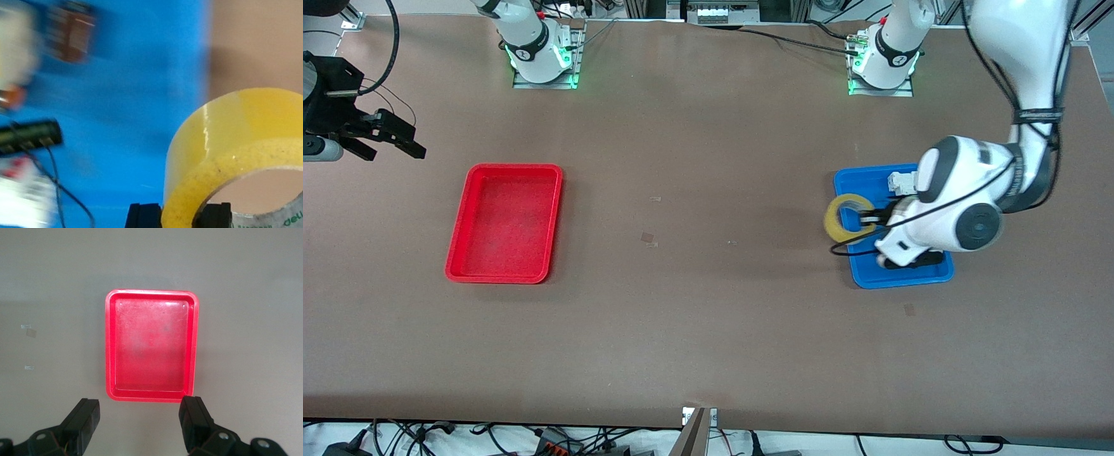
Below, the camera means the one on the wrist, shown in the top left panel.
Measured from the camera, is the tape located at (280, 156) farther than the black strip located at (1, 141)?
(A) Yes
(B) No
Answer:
B
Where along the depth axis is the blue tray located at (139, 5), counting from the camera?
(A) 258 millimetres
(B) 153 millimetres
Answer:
A
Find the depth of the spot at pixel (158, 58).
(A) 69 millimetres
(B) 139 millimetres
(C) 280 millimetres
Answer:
C
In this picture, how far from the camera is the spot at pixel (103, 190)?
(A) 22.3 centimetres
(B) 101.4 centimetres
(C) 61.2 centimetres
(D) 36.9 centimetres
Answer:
D
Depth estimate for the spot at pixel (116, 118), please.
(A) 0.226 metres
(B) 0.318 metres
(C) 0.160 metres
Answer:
B
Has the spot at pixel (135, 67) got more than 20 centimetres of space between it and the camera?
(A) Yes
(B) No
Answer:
A
